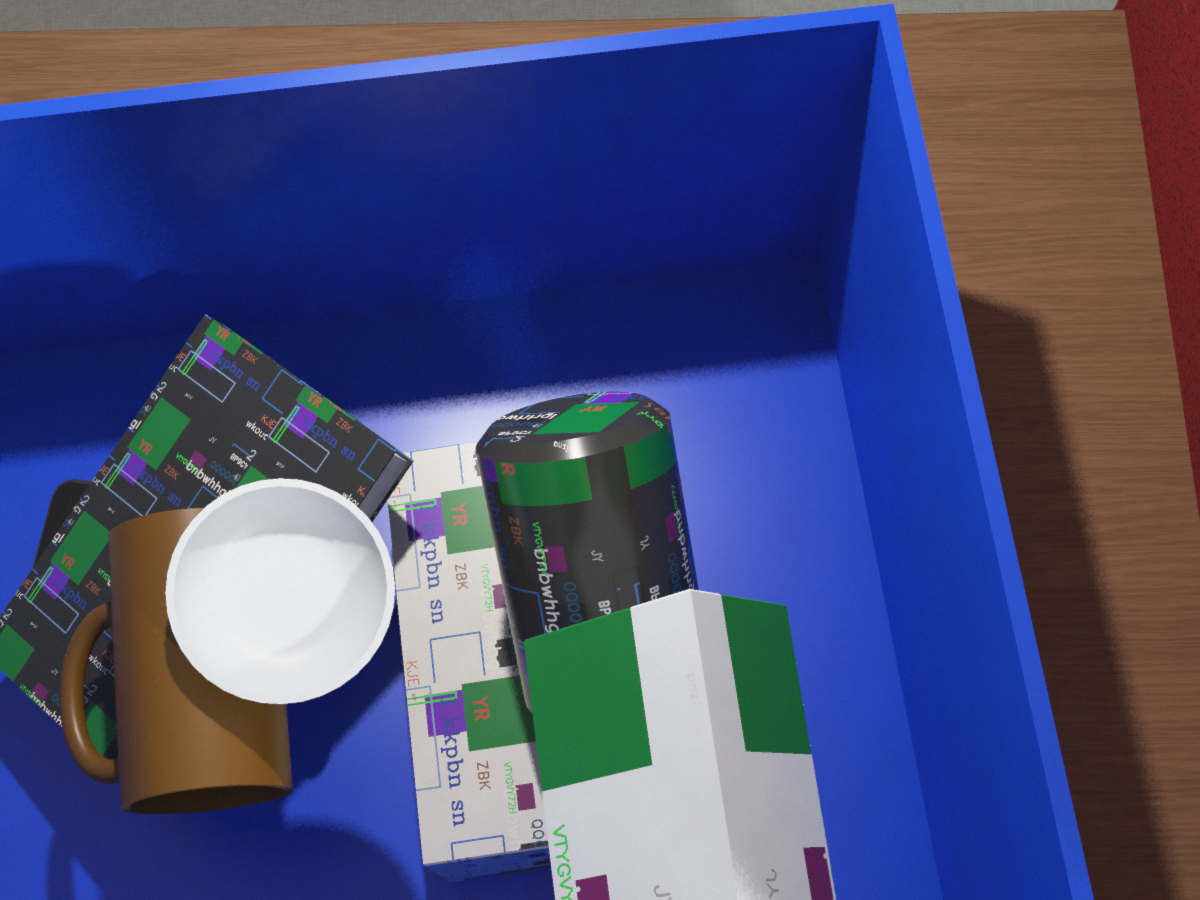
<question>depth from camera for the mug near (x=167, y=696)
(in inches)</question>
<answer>27.3 inches.</answer>
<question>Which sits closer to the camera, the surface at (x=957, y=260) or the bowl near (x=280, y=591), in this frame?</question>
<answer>The bowl near (x=280, y=591).</answer>
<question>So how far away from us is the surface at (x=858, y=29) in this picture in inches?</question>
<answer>28.9 inches.</answer>
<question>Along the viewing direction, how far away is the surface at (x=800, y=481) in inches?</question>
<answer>35.1 inches.</answer>
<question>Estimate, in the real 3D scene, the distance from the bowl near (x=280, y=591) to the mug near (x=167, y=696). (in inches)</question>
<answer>2.3 inches.</answer>
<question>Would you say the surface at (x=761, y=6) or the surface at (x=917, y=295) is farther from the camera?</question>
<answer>The surface at (x=761, y=6).</answer>
